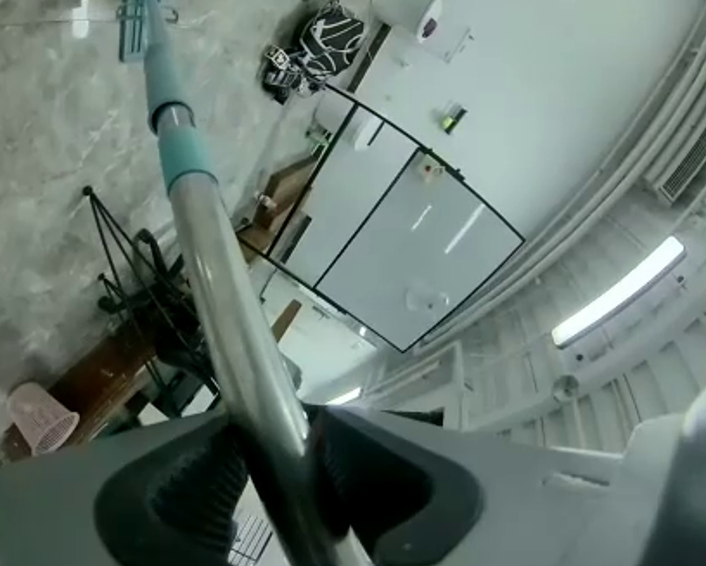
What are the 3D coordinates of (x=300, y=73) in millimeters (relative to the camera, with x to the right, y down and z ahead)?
(-202, -1033, 1068)

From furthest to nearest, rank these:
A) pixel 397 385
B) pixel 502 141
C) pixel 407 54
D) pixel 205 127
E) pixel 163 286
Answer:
pixel 397 385, pixel 502 141, pixel 407 54, pixel 163 286, pixel 205 127

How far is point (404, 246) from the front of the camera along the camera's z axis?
172.8 cm

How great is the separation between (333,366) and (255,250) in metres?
3.30

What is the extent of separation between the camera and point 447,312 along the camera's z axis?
1.89 meters

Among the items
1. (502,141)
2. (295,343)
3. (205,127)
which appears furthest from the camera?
(295,343)

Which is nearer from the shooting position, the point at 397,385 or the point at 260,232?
the point at 260,232

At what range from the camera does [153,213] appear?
0.88 meters

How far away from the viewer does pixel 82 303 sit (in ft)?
2.29

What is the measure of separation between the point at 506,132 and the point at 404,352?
7.432 ft

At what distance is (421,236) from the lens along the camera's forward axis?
168.5cm

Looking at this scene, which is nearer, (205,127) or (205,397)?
(205,127)

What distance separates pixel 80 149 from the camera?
0.40 metres

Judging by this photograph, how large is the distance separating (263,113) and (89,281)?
4.052ft

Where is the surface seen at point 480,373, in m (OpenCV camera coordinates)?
(1.396, 0.946, 2.743)

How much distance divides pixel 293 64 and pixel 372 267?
1.29 meters

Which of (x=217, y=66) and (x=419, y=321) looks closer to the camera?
(x=217, y=66)

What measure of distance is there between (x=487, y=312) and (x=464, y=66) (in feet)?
8.16

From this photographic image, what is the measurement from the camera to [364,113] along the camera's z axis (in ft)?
6.10

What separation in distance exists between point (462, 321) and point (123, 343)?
10.562ft

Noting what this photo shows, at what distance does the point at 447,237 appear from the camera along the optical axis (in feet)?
5.47

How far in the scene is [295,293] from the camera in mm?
3938

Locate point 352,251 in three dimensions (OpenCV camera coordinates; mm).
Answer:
(-3, -213, 1800)
